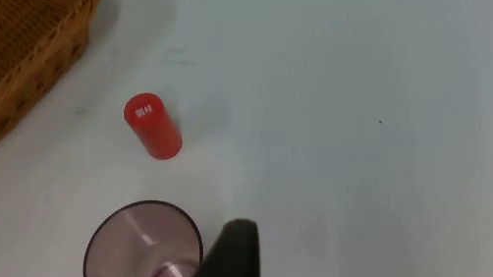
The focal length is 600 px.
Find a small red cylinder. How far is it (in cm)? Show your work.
Location: (153, 126)
Endpoints: (137, 137), (169, 116)
Span in pixels = sqrt((169 - 137)^2 + (137 - 116)^2) = 38 px
Actual span: about 2.8 cm
Distance = focal length * actual span / span in pixels = 600 * 2.8 / 38 = 44.2 cm
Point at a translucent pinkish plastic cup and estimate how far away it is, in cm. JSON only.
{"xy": [143, 261], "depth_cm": 42.0}
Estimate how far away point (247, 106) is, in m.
0.503
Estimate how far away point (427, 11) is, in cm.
54.0
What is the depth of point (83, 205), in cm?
46.9
